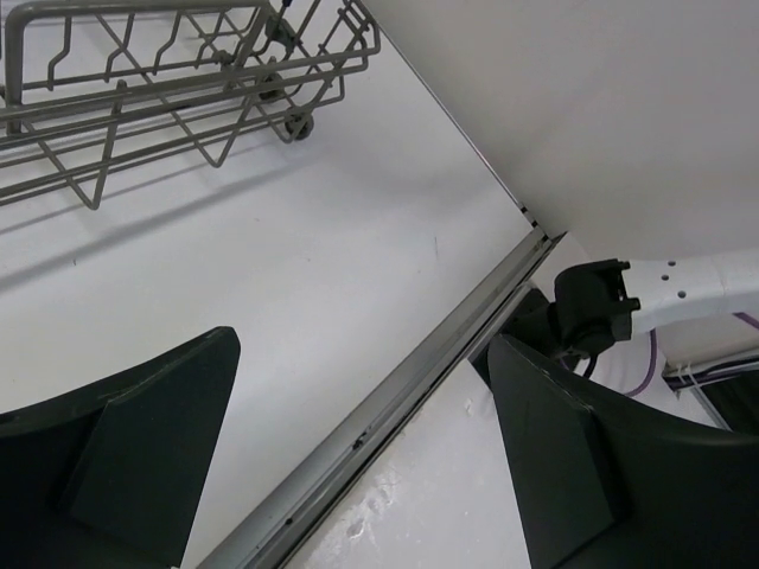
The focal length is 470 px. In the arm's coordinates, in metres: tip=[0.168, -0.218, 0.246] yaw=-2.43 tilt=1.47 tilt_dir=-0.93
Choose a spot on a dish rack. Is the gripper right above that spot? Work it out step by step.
Dish rack: pixel (164, 52)
Going straight down, the gripper lands at: (179, 467)
Gap right in the image ≈ -0.106 m
Gap up in the image ≈ 0.374 m
Image right, in the arm's axes = (cos(yaw), sin(yaw)) = (cos(-2.43), sin(-2.43)) = (-0.757, -0.653)
Image up, in the arm's axes = (-sin(yaw), cos(yaw)) = (0.653, -0.757)
Move = gap right × image right + gap up × image up = -0.106 × (-0.757, -0.653) + 0.374 × (0.653, -0.757) = (0.324, -0.214) m
Goal = tip + move = (0.168, -0.218) + (0.324, -0.214) = (0.492, -0.432) m
Distance to move = √(0.324² + (-0.214)²) = 0.388 m
Lined up (within 0.02 m)? 0.388 ≥ 0.02, so no
